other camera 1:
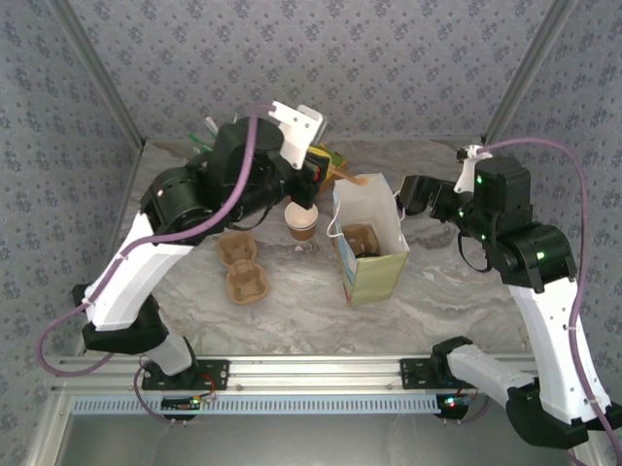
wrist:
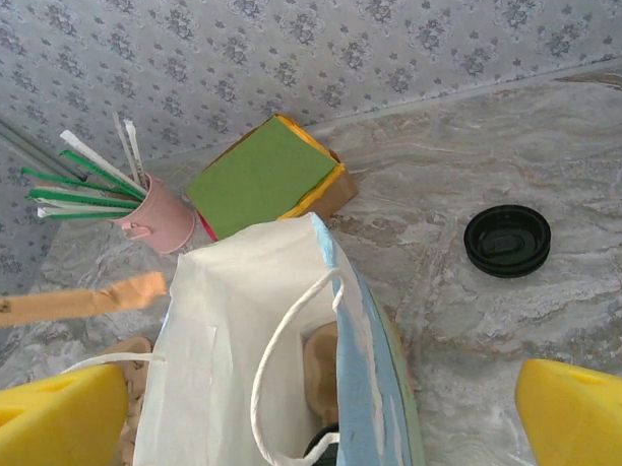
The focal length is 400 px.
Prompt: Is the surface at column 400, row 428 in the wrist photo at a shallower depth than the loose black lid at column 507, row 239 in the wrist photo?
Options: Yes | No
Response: Yes

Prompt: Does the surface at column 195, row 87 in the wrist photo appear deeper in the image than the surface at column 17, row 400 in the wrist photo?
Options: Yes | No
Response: Yes

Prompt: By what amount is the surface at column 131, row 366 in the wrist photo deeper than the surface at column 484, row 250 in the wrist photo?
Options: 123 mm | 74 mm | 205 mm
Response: 123 mm

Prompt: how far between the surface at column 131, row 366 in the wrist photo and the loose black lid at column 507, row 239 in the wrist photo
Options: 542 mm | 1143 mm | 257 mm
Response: 542 mm

